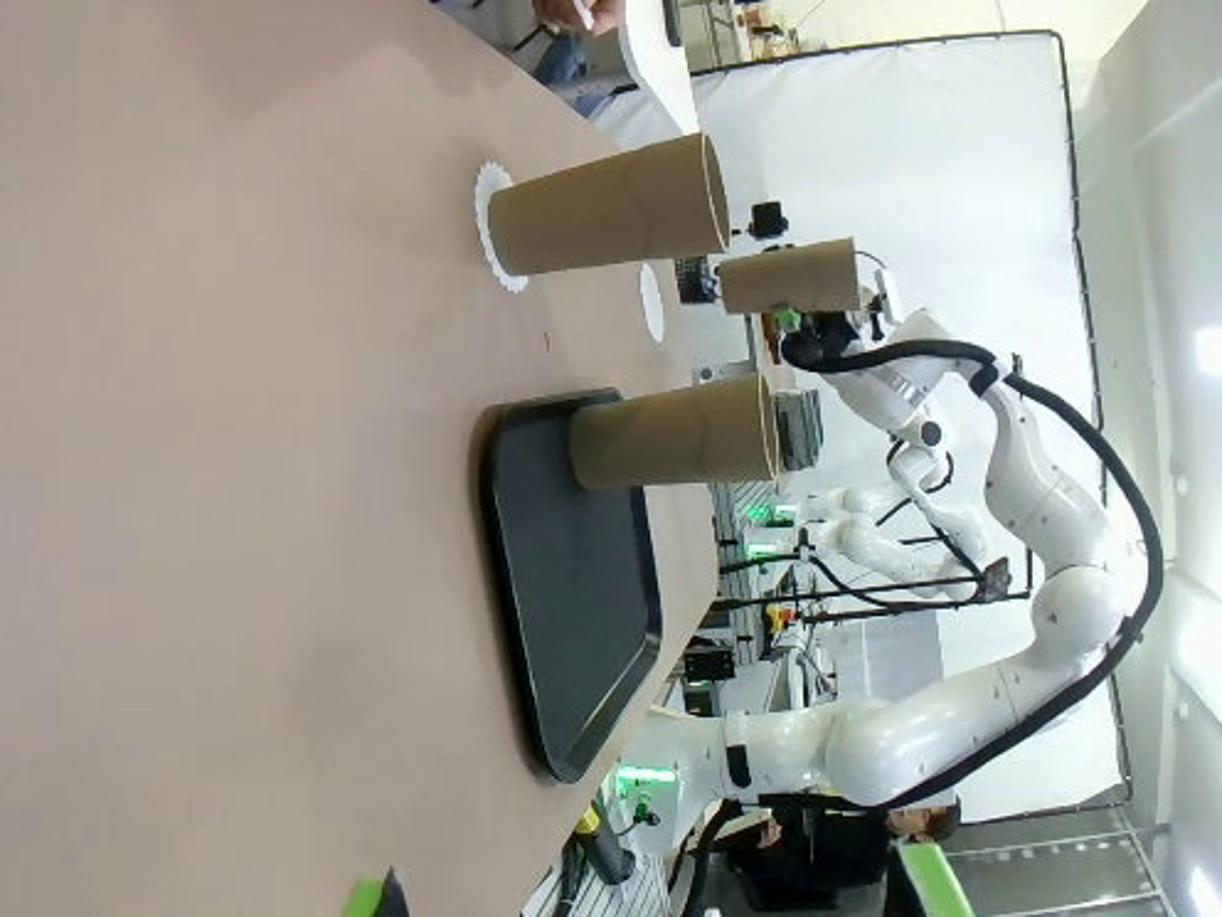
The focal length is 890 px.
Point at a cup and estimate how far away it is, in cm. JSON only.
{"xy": [804, 277], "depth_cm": 96.7}
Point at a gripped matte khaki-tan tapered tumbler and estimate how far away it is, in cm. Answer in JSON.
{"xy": [651, 203], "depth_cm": 54.5}
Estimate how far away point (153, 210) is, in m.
0.277
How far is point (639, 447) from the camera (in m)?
0.681
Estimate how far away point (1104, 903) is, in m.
3.827
